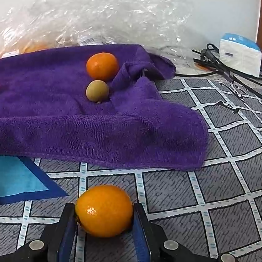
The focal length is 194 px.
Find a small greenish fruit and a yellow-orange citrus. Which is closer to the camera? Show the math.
Small greenish fruit: pixel (97, 91), depth: about 19.7 cm
Yellow-orange citrus: pixel (104, 211), depth: about 10.0 cm
Compare the depths: 10.0 < 19.7
Closer: yellow-orange citrus
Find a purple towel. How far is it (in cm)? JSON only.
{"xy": [53, 122], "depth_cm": 14.0}
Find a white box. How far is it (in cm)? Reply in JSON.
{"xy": [241, 54], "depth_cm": 24.9}
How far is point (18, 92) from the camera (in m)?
0.249
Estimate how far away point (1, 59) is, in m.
0.300
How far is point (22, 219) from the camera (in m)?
0.128
